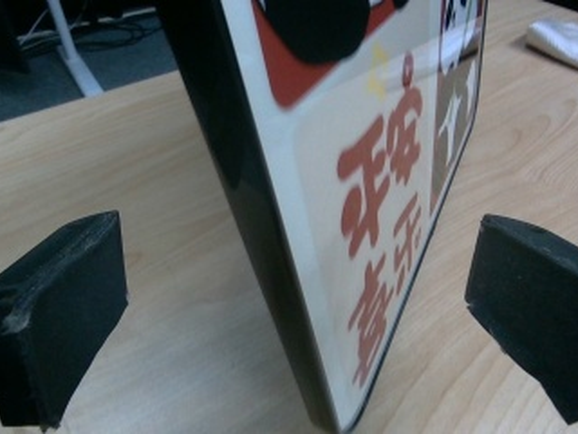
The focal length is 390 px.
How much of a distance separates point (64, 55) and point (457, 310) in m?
1.774

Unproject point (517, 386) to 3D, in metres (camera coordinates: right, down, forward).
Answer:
(0.112, 0.083, 0.201)

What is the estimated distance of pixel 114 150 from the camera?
0.298 m

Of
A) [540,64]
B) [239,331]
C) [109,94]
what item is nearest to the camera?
[239,331]

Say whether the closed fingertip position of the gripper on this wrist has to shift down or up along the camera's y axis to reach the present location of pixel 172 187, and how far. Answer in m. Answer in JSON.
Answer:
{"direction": "up", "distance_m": 0.028}

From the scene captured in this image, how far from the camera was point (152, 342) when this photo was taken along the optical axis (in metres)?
0.199

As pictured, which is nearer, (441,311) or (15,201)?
(441,311)

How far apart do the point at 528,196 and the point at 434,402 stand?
0.584 ft

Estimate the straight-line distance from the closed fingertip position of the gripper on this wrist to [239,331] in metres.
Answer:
0.113

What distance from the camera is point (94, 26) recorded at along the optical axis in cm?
175.3

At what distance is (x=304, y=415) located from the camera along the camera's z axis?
183mm

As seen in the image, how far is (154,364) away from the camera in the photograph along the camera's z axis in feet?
0.629

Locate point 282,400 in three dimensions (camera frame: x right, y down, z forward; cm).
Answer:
(-0.3, 8.7, 18.6)

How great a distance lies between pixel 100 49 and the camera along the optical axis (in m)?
1.625

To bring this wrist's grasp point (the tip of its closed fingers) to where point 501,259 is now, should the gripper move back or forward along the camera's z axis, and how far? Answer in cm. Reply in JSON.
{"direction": "back", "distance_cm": 2.4}

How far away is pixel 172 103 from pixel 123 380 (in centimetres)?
24.5

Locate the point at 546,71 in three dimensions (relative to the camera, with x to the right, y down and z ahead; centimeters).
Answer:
(26.7, -15.2, 42.7)

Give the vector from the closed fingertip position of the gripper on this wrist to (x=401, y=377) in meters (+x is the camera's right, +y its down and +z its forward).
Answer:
(0.054, 0.073, 0.086)

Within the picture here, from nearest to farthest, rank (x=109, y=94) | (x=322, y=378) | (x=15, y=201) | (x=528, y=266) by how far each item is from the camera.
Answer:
(x=528, y=266)
(x=322, y=378)
(x=15, y=201)
(x=109, y=94)

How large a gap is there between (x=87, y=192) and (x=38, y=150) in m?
0.069

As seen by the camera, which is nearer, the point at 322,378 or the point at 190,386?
the point at 322,378

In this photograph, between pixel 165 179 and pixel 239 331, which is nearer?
pixel 239 331

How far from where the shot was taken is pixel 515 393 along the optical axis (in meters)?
0.198

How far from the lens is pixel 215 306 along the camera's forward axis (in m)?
0.216

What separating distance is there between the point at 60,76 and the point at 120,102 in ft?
4.639

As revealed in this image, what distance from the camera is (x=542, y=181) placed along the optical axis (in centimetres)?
30.6

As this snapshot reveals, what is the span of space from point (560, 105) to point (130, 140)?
15.30 inches
